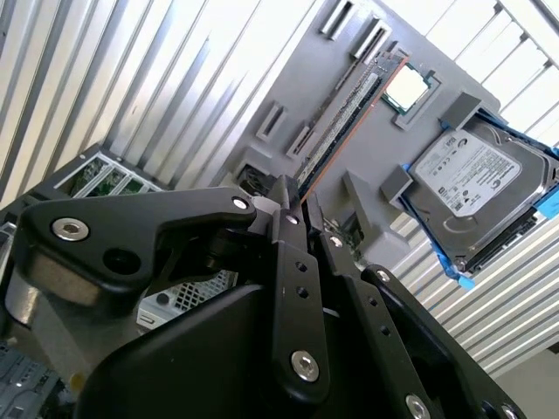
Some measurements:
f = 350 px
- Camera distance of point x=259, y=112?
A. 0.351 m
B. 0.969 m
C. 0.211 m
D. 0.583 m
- A
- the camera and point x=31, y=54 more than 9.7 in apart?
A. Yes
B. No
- A
